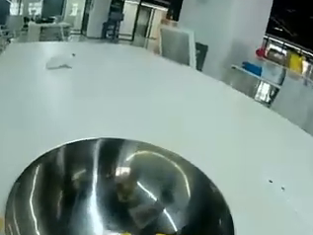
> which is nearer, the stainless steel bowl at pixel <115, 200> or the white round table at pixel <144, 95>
The stainless steel bowl is closest.
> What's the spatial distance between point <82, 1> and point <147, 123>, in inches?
About 275.6 inches, straight-line.
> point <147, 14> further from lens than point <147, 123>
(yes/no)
Yes
